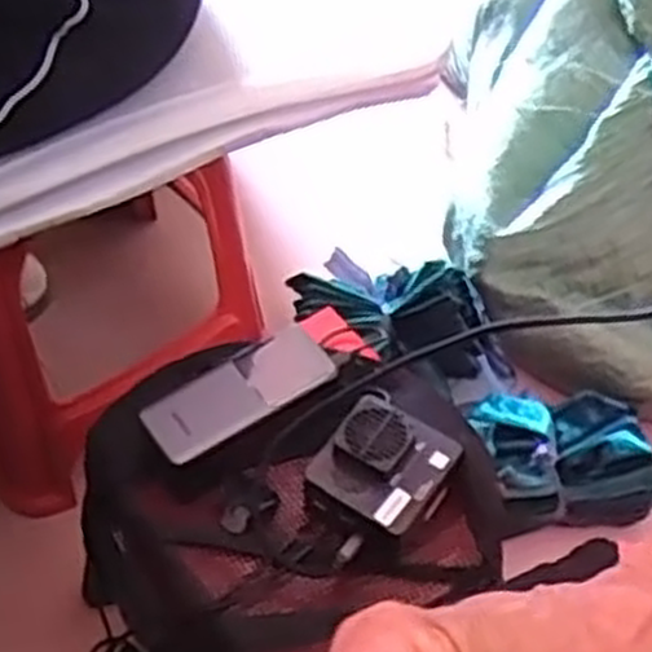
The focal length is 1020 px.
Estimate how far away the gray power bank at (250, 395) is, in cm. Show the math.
Opposite edges: (155, 442), (321, 346)
Real size ~ 12.8 cm
Size in the image = sqrt((321 - 155)**2 + (442 - 346)**2) = 192 px
Distance = focal length * real size / size in the image = 1020 * 12.8 / 192 = 68.0 cm
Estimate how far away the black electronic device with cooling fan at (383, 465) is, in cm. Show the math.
Opposite edges: (334, 432), (439, 499)
Real size ~ 7.9 cm
Size in the image = sqrt((439 - 334)**2 + (499 - 432)**2) = 125 px
Distance = focal length * real size / size in the image = 1020 * 7.9 / 125 = 64.5 cm
